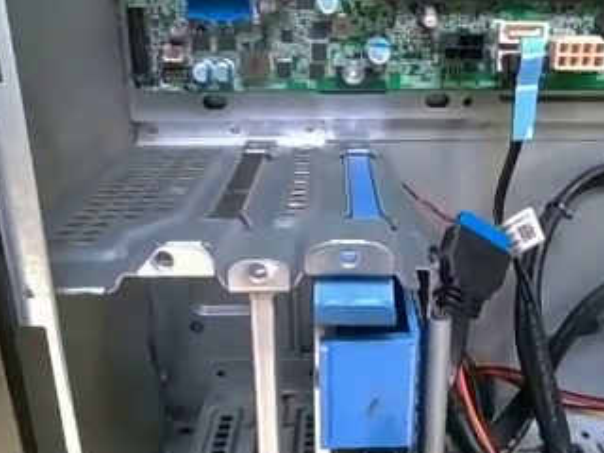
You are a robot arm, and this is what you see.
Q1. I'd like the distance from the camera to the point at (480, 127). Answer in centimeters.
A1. 29.5 centimetres.

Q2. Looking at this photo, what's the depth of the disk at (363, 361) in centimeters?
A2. 15.5 centimetres.

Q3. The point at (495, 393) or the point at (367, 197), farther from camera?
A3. The point at (495, 393).

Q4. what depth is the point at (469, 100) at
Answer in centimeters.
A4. 29.0 centimetres.

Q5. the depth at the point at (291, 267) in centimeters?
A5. 15.0 centimetres.

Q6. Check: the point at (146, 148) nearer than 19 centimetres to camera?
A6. Nope.

